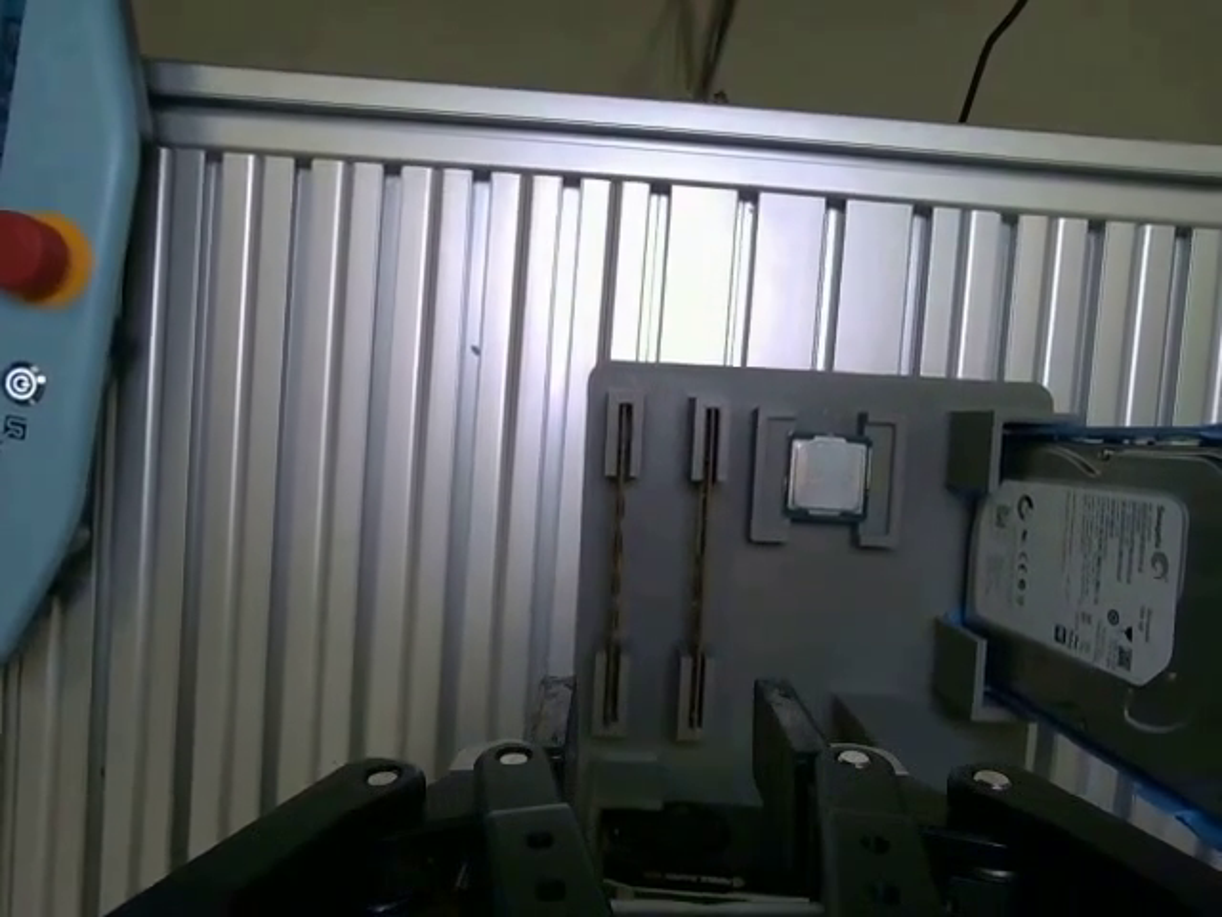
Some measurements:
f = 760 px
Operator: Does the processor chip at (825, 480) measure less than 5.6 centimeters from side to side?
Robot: Yes
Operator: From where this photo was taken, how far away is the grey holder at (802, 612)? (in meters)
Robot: It's 0.335 meters away.
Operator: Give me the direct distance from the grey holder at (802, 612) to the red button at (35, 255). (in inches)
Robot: I get 13.2 inches.
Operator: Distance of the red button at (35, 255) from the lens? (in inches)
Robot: Approximately 10.8 inches.
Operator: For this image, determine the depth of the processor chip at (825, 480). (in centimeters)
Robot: Approximately 32.0 centimeters.
